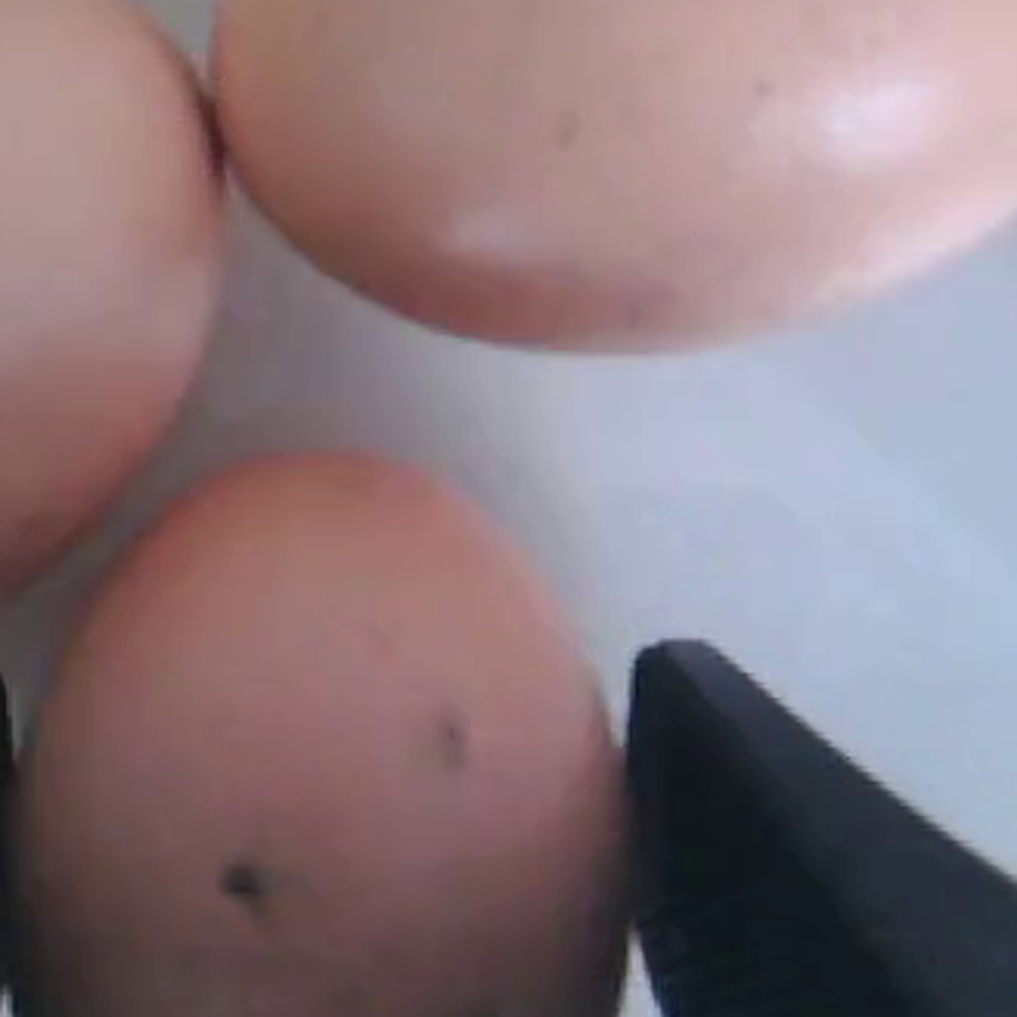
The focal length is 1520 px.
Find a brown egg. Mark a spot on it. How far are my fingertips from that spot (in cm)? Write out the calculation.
Where the fingertips would meet: at (315, 768), depth: about 12.0 cm
Brown egg: at (324, 866), depth: about 8.8 cm
Ahead = object depth - fingertip depth = 8.8 - 12.0 = -3.2 cm
Right of the fingertips: about 0.0 cm
Down from the fingertips: about -0.3 cm
Straight-line distance = sqrt(ahead^2 + right^2 + down^2) = sqrt((-3.2)^2 + 0.0^2 + (-0.3)^2) = 3.2 cm
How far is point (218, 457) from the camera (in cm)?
13.5
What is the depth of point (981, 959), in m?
0.07
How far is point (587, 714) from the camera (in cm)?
10.0
